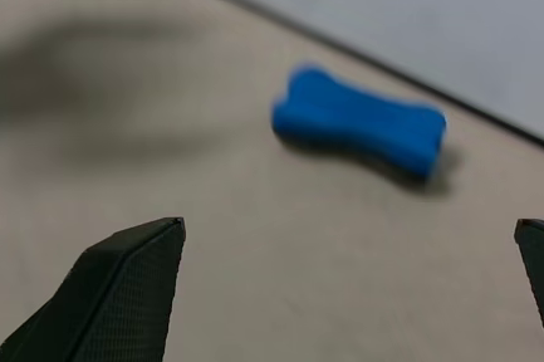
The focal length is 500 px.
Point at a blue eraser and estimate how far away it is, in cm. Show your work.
Location: (324, 112)
Edges: (282, 98), (440, 144)
Size in pixels = √((440 − 282)² + (144 − 98)²) = 165 px
True size ≈ 6.5 cm
Distance = focal length × true size / size in pixels = 500 × 6.5 / 165 = 19.7 cm
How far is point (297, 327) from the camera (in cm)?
16.4
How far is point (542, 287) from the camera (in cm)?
9.1
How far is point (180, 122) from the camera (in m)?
0.223
